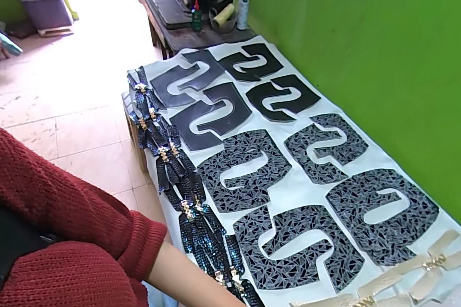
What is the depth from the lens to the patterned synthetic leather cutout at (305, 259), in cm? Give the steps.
Edges: (242, 254), (361, 255)
Real size across the line of sight ≈ 26.8 cm
Size in the image = √((361 - 242)² + (255 - 254)²) = 119 px
Focal length ≈ 230 px
Depth = focal length × real size / size in the image = 230 × 26.8 / 119 = 51.8 cm
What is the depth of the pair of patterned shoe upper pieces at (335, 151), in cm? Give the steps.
Edges: (304, 127), (347, 176)
Real size across the line of sight ≈ 19.0 cm
Size in the image = √((347 - 304)² + (176 - 127)²) = 65 px
Depth = focal length × real size / size in the image = 230 × 19.0 / 65 = 67.2 cm
